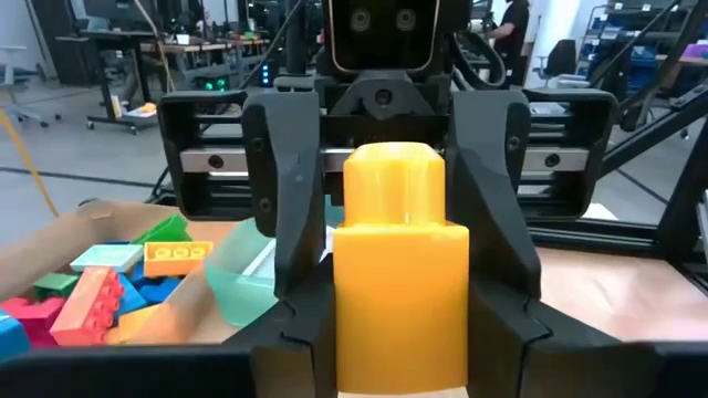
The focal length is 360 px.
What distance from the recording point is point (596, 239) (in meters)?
0.473

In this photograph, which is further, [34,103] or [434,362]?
[34,103]

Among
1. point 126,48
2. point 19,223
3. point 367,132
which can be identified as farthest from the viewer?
point 126,48

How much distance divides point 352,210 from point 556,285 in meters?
0.401

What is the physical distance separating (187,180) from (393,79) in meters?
0.100

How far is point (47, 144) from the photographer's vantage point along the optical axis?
3.206 metres

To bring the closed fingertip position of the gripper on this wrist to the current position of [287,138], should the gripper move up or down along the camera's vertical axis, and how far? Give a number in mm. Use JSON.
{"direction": "up", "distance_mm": 40}

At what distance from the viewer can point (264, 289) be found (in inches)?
12.20

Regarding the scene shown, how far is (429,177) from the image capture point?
0.289 ft

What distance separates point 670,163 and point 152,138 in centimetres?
497.2

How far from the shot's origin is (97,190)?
249.8 cm

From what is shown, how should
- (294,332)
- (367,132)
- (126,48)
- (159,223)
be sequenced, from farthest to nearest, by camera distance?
(126,48) → (159,223) → (367,132) → (294,332)

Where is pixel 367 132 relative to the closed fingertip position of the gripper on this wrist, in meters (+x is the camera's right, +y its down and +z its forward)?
(-0.006, -0.049, 0.043)

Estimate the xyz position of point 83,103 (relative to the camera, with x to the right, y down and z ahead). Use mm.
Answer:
(-3185, -1157, 4127)

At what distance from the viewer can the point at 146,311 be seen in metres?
0.304

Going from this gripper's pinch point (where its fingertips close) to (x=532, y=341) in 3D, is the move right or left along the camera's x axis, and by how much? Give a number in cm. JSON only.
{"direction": "right", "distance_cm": 1.9}

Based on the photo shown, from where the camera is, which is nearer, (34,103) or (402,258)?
(402,258)

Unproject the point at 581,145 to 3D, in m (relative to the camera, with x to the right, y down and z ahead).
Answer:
(0.097, -0.025, 0.153)

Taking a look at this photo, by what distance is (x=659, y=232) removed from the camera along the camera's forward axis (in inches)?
18.33

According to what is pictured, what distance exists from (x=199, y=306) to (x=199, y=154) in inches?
8.58

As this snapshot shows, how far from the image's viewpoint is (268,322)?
65 millimetres

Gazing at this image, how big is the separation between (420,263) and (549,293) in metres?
0.383

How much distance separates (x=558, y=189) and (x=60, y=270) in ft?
1.529

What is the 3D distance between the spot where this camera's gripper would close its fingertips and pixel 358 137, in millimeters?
64

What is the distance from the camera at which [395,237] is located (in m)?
0.079

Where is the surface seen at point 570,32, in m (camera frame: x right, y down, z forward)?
(2.613, -2.084, 4.345)

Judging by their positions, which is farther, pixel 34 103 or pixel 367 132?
pixel 34 103
